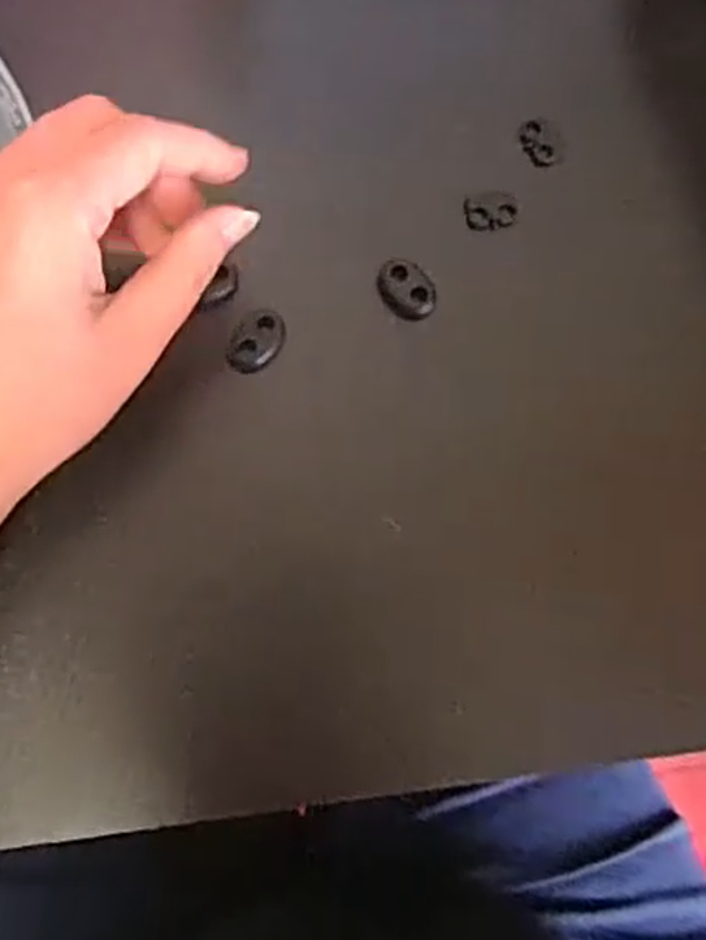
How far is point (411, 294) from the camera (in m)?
0.338
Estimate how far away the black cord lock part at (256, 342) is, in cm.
33.5
